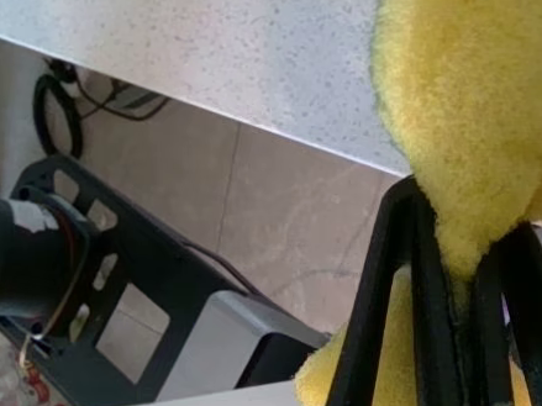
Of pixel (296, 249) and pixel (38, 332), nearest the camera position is pixel (38, 332).
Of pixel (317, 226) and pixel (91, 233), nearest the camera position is pixel (91, 233).
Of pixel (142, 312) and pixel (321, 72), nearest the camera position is pixel (321, 72).
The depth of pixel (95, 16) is 61.4 cm.
